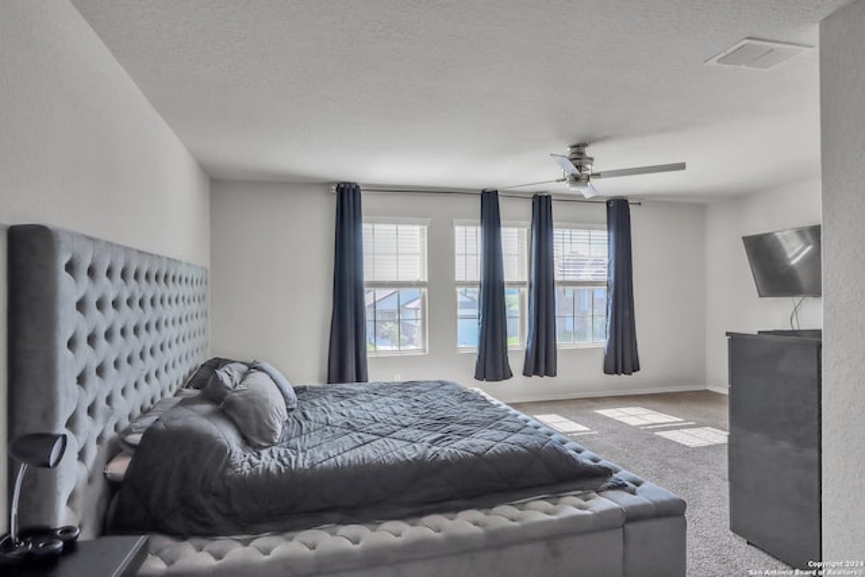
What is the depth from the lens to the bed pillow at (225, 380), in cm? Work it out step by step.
Edge pixels: (238, 361), (209, 400)
True size parallel to the image plane: about 26.5 cm
Size in the image = sqrt((238 - 209)^2 + (400 - 361)^2) = 49 px
Focal length: about 490 px
Distance = focal length * true size / size in the image = 490 * 26.5 / 49 = 265.0 cm
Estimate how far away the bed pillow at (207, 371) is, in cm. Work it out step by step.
Edge pixels: (186, 388), (226, 358)
True size parallel to the image plane: about 34.1 cm
Size in the image = sqrt((226 - 186)^2 + (388 - 358)^2) = 50 px
Distance = focal length * true size / size in the image = 490 * 34.1 / 50 = 334.2 cm
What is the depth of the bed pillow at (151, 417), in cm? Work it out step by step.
Edge pixels: (122, 447), (190, 388)
True size parallel to the image plane: about 39.6 cm
Size in the image = sqrt((190 - 122)^2 + (447 - 388)^2) = 90 px
Distance = focal length * true size / size in the image = 490 * 39.6 / 90 = 215.6 cm
